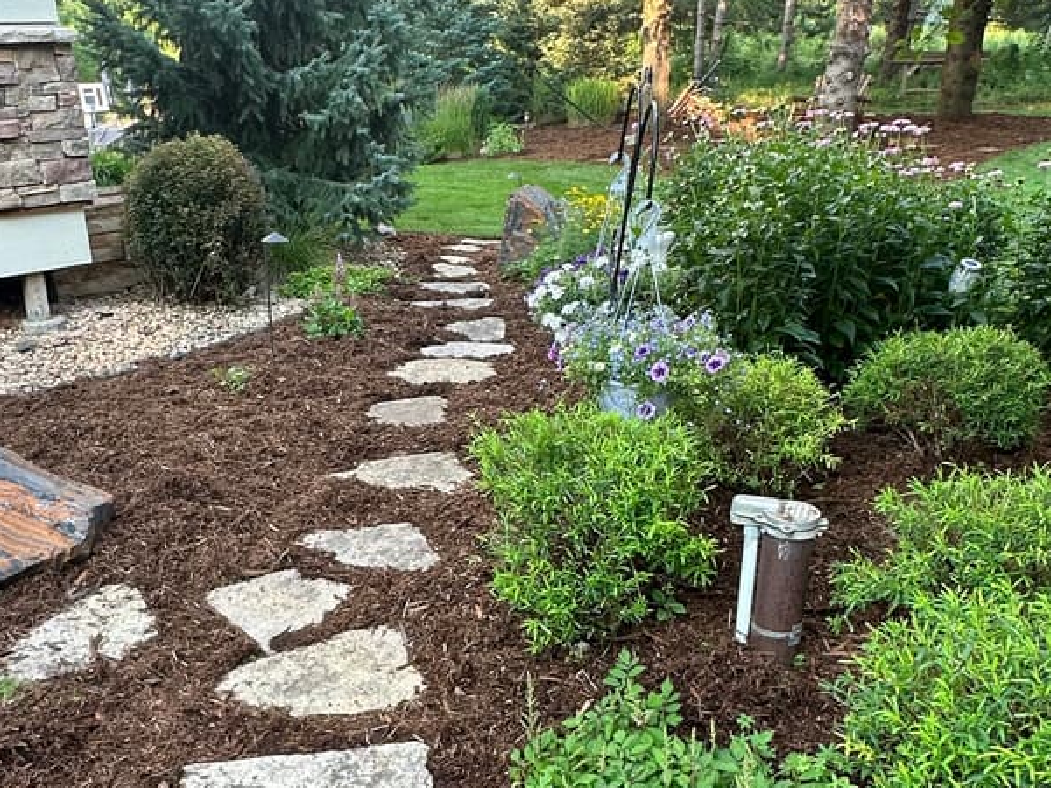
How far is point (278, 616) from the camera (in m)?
2.646
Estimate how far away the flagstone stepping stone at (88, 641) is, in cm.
252.7
